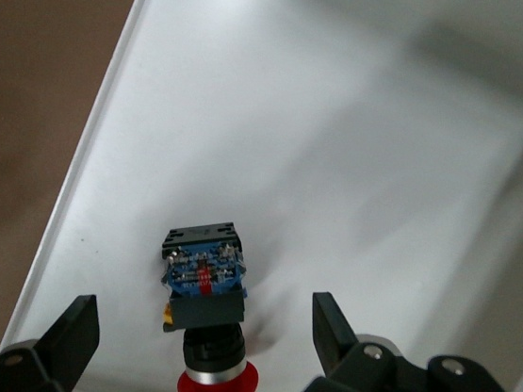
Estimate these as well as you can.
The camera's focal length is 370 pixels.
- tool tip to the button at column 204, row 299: 0.1 centimetres.
